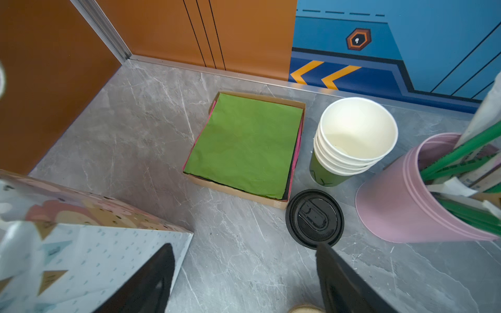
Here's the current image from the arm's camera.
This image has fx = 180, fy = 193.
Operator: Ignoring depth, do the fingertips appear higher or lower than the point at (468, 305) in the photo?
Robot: Higher.
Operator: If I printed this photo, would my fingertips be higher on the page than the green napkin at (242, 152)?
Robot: No.
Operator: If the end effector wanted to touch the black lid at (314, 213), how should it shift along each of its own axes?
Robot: Right by 11.1 centimetres, down by 12.3 centimetres, forward by 15.4 centimetres.
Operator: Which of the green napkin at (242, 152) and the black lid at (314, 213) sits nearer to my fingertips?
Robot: The black lid.
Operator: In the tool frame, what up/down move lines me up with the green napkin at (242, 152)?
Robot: Down by 7.3 centimetres.
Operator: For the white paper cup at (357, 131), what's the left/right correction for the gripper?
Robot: Right by 17.1 centimetres.
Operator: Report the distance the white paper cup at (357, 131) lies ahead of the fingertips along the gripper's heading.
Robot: 19.4 centimetres.
